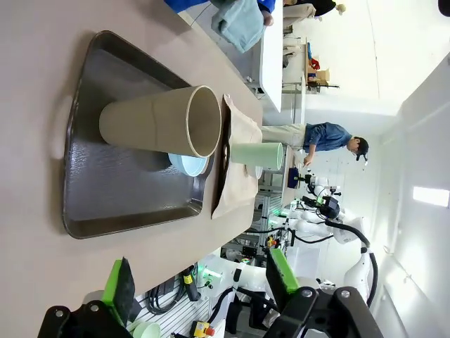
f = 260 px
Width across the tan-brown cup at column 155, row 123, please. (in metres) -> 0.071
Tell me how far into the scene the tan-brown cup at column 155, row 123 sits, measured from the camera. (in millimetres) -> 277
